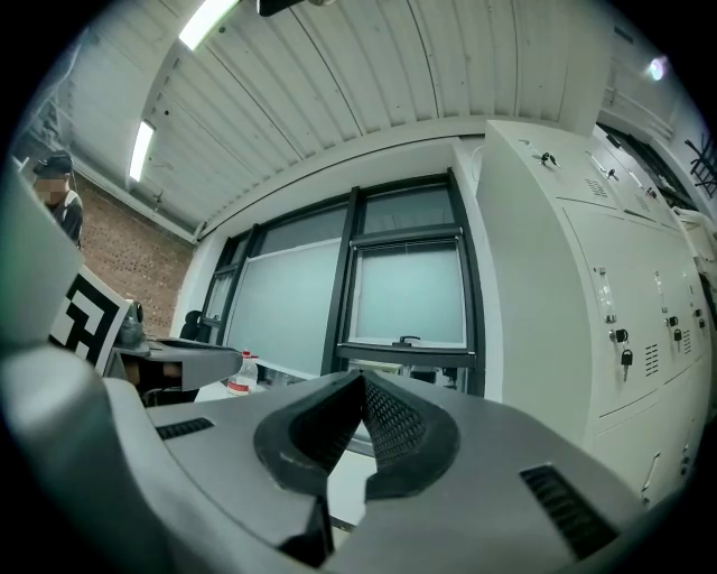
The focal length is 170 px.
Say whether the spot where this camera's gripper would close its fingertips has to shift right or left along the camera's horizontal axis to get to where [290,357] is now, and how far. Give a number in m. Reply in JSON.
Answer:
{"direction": "left", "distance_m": 0.582}

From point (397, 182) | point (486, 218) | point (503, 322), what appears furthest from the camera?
point (397, 182)

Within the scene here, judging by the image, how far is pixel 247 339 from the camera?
1.558 metres

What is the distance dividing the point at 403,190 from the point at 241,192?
2.240m

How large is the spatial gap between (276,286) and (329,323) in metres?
0.871

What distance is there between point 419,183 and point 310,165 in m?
1.134

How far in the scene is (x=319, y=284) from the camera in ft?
4.634

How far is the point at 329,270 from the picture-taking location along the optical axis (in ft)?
4.667

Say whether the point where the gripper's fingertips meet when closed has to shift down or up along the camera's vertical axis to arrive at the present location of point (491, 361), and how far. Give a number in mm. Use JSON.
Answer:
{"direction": "down", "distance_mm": 295}

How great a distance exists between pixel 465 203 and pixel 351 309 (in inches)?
44.63

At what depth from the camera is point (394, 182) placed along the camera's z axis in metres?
1.483

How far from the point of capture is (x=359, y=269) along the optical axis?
132.8cm

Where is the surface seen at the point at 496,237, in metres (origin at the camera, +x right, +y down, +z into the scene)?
(0.545, -0.203, 0.566)

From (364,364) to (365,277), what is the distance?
636 mm

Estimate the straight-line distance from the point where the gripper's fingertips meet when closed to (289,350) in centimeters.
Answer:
141.9

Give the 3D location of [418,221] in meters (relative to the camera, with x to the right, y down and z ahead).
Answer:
(0.477, -0.560, 1.348)

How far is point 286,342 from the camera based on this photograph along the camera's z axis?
134.3 cm

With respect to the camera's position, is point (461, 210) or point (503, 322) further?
point (461, 210)

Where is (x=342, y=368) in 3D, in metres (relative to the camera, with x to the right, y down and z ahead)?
(-0.142, 0.578, 1.134)

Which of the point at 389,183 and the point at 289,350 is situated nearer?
the point at 289,350

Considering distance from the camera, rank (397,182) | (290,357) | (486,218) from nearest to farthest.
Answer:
(486,218) < (290,357) < (397,182)

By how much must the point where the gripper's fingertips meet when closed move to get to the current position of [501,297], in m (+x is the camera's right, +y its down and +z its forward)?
(0.560, -0.012, 0.457)

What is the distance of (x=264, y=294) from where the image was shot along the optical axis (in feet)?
5.469

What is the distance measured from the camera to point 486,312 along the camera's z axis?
2.501 feet

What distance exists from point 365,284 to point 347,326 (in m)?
0.345

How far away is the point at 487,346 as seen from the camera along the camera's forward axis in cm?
71.2
